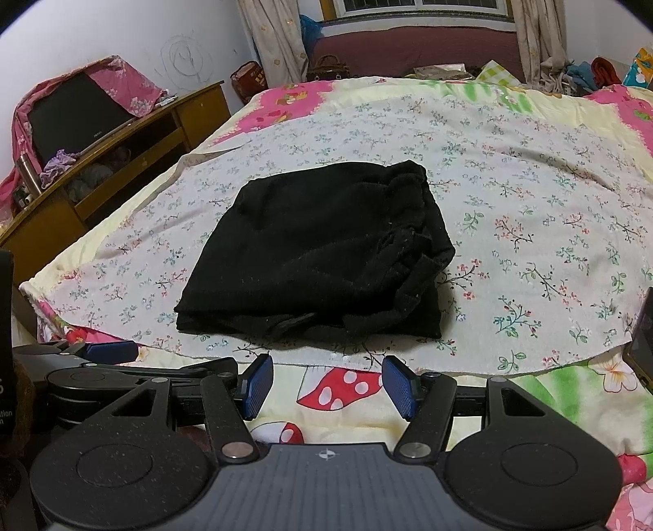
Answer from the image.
Out of the point at column 565, row 293 and the point at column 116, row 340, which is closer in?
=> The point at column 565, row 293.
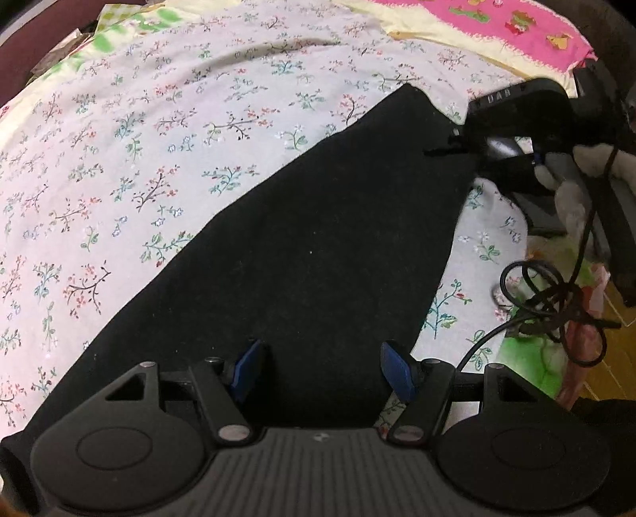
Out of the point at column 430, row 129 and the point at column 531, row 203, which is closer in?
=> The point at column 531, row 203.
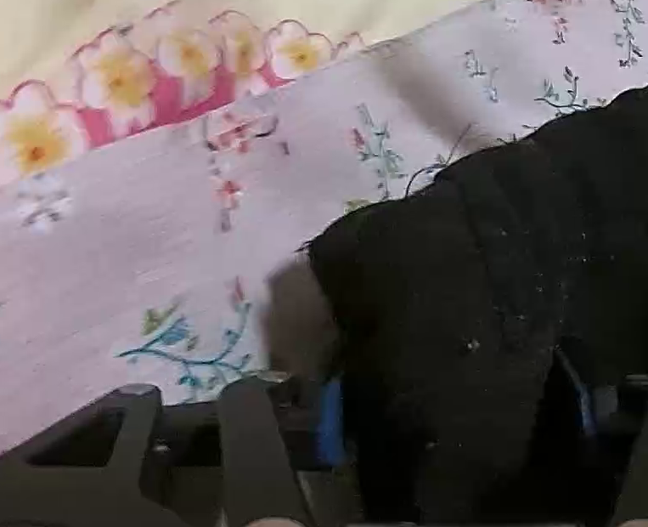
Out of the point at column 481, row 419 and the point at column 469, row 104, which is closer in?
=> The point at column 481, row 419.
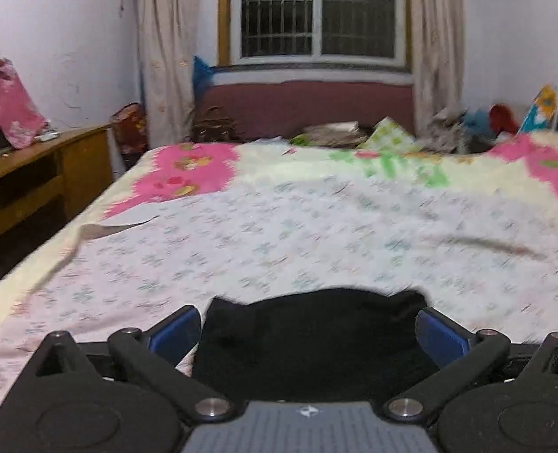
Out of the point at column 442, row 275 and the point at column 271, row 118, which is closer in?
=> The point at column 442, row 275.
